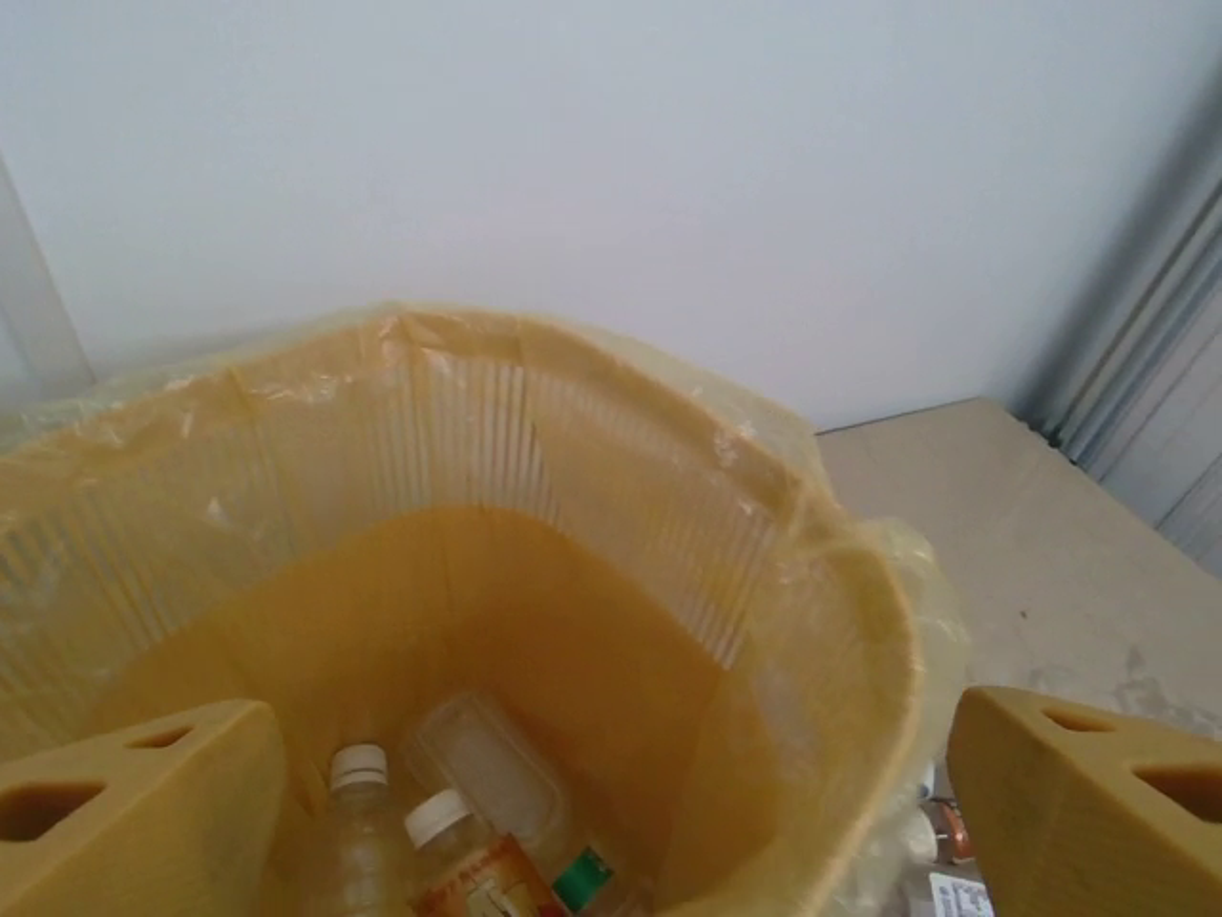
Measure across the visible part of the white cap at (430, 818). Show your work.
True size ≈ 3.0 cm
Endpoints: (409, 833), (461, 798)
Size in pixels = √((461 - 409)² + (833 - 798)²) = 63 px
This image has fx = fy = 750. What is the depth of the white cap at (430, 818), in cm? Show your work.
Distance from the camera = focal length · true size / size in pixels = 750 · 3.0 / 63 = 35.7 cm
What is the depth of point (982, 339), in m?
0.792
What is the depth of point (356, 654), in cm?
38.1
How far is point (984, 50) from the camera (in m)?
0.553
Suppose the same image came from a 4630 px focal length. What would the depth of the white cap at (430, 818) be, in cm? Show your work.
Distance from the camera = focal length · true size / size in pixels = 4630 · 3.0 / 63 = 220.5 cm
